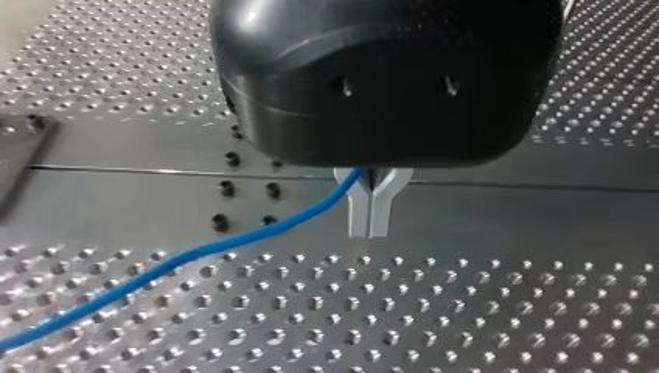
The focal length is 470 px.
Query: How far off is the perforated metal table at 465,311 from whoever took this picture? Measure in cm. Tell me briefly.
Result: Around 26.4 centimetres.
Query: Not the pixel distance, the real one: how far is the spot at pixel 437,185 from the perforated metal table at 465,311? Measure in cm. Tell me briefly.
Result: Estimated: 10.0 centimetres.
Query: Is it the spot at pixel 437,185 or the spot at pixel 394,345 that's farther from the camera? Tell me briefly.
Result: The spot at pixel 437,185 is the farther one.
Query: What distance separates the spot at pixel 588,142 from the camera? Measure in cm. Tell me briefly.
Result: It's about 38.4 centimetres away.
Query: Depth estimate for the spot at pixel 518,204, please. Measure in cm. Tell me briefly.
Result: Approximately 32.7 centimetres.
Query: For the log: distance between the spot at pixel 156,70 and the spot at pixel 588,142? Measure in cm. Tell me briefly.
Result: It's about 36.3 centimetres.
Query: What's the distance to the spot at pixel 118,135 from the camera position? Measure in cm. Tell me briefly.
Result: I'd say 34.1 centimetres.
